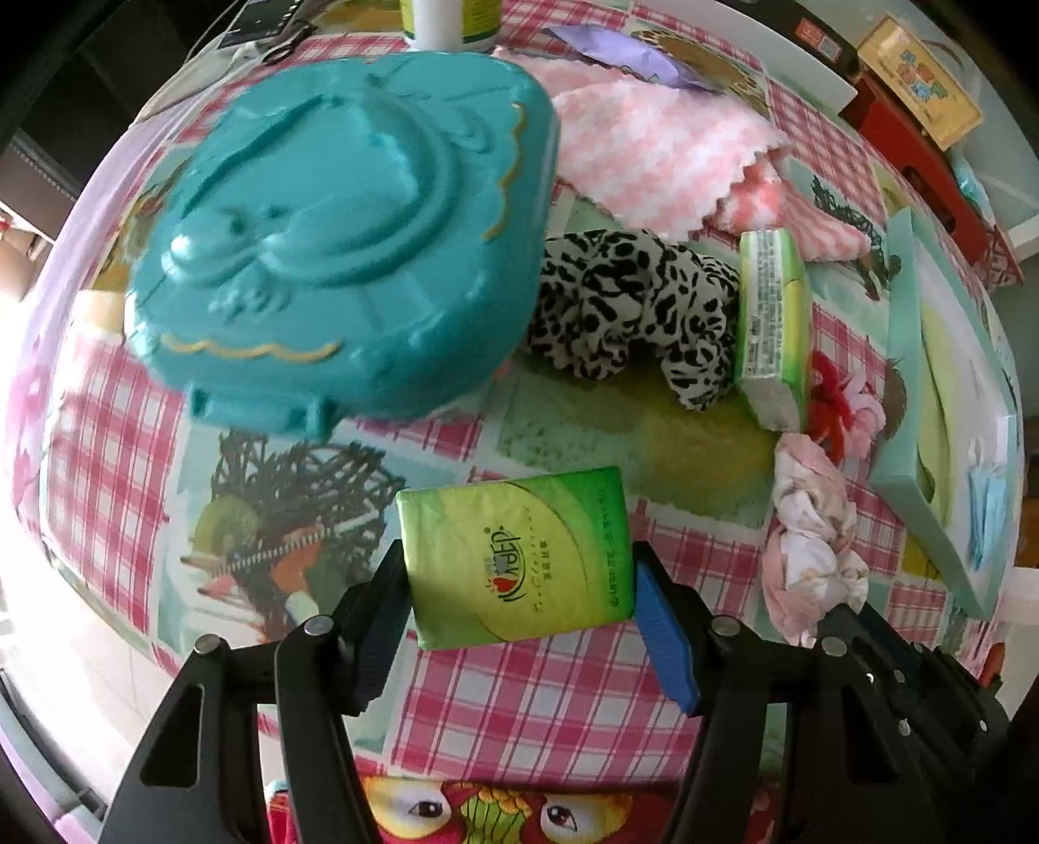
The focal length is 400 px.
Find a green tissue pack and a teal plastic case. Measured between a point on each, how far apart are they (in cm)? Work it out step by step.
Green tissue pack: pixel (515, 558), depth ≈ 10.1 cm
Teal plastic case: pixel (338, 234), depth ≈ 4.5 cm
Difference in the image plane ≈ 6.3 cm
Depth difference = 10.1 − 4.5 = 5.6 cm
Distance = √(difference in the image plane² + depth difference²) = √(6.3² + 5.6²) = 8.4 cm
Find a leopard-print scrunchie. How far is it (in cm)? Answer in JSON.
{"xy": [630, 304], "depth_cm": 10.3}
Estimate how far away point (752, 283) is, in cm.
11.0
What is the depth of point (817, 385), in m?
0.127
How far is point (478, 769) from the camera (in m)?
0.114
